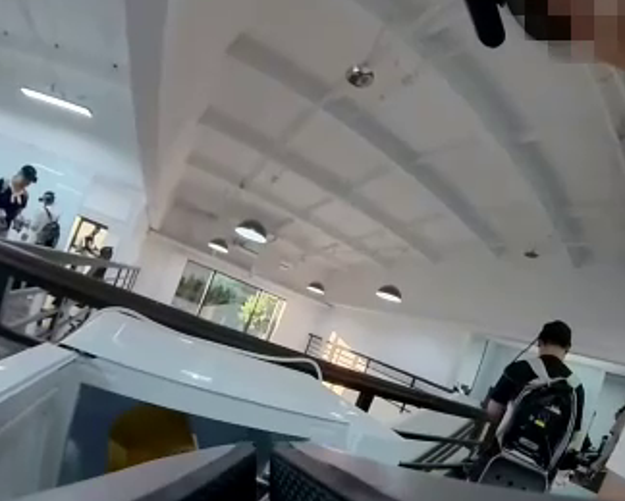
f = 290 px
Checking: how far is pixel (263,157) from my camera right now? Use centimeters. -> About 489.9 cm.
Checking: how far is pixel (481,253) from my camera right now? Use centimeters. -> About 572.4 cm.
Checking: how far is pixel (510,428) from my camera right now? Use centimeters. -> About 111.3 cm.
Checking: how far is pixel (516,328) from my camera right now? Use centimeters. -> About 468.1 cm.
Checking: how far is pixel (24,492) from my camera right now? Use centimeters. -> About 11.8 cm.
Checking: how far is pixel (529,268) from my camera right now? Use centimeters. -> About 498.4 cm.
